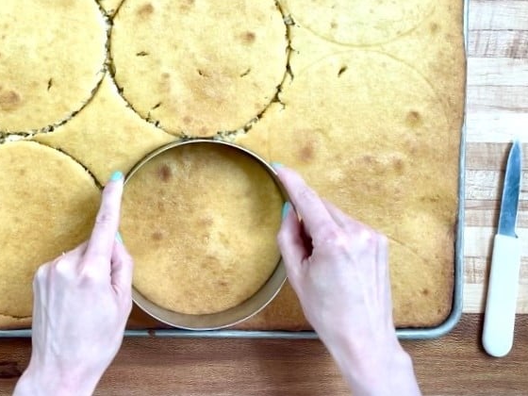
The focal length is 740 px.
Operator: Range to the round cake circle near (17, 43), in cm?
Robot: The camera is 61.1 centimetres from the round cake circle near (17, 43).
